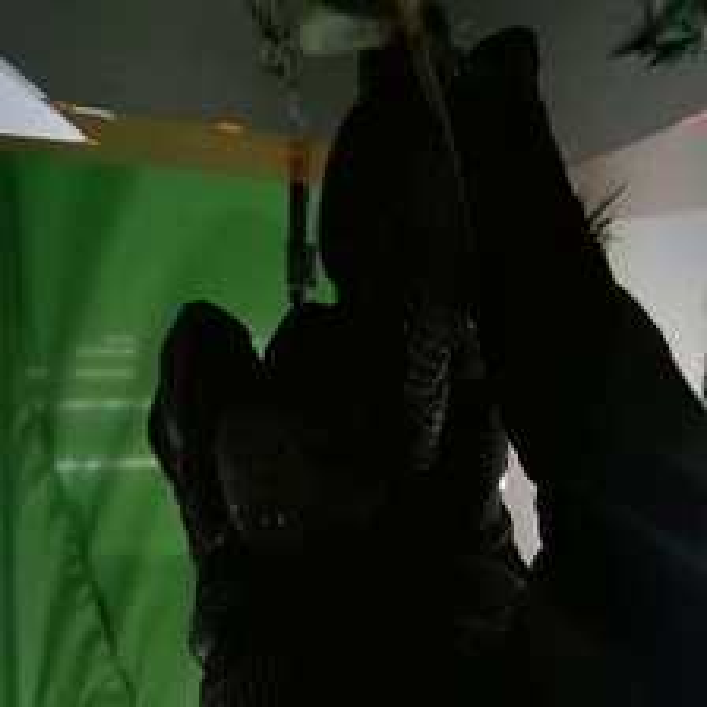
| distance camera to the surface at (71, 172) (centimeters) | 110 |
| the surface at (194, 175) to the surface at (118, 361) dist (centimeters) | 43 |
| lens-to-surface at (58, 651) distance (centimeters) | 120 |
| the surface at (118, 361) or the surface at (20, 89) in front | surface at (20, 89) |
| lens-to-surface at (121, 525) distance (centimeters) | 122 |
